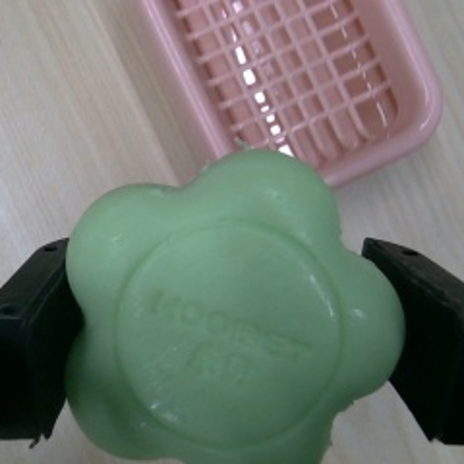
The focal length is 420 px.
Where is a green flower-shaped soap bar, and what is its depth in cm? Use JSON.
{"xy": [242, 333], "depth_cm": 6.5}
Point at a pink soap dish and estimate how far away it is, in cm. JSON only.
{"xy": [300, 76], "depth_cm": 16.4}
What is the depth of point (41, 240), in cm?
17.4
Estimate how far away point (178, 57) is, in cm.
14.4
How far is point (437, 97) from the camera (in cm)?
14.6
